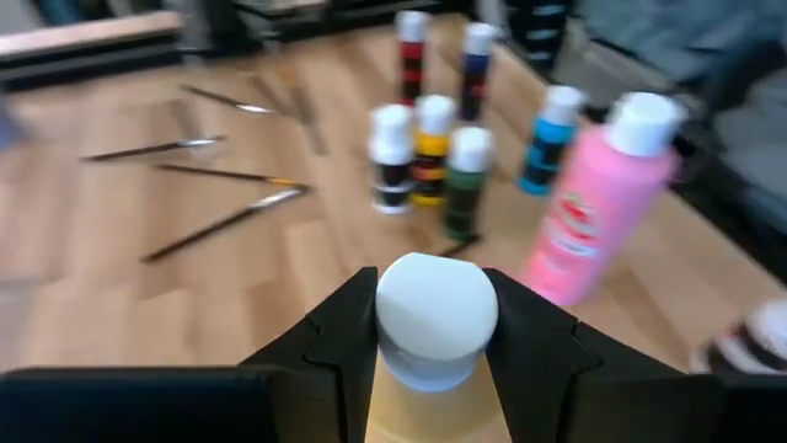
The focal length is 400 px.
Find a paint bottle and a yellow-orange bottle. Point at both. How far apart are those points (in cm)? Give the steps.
Paint bottle: pixel (558, 116), depth: about 32.0 cm
Yellow-orange bottle: pixel (435, 105), depth: about 31.0 cm
Gap across the image: about 10.0 cm
Depth gap = 32.0 - 31.0 = 1.0 cm
Total distance = sqrt(gap across the image^2 + depth gap^2) = sqrt(10.0^2 + 1.0^2) = 10.0 cm
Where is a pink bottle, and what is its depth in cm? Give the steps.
Position in the image: (616, 176)
Edges: (565, 170), (638, 219)
Span in pixels = sqrt((638 - 565)^2 + (219 - 170)^2) = 88 px
Physical span: about 4.9 cm
Depth = focal length * physical span / span in pixels = 400 * 4.9 / 88 = 22.3 cm
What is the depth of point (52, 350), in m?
0.286
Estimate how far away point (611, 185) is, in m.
0.212
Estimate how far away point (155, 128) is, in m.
0.452
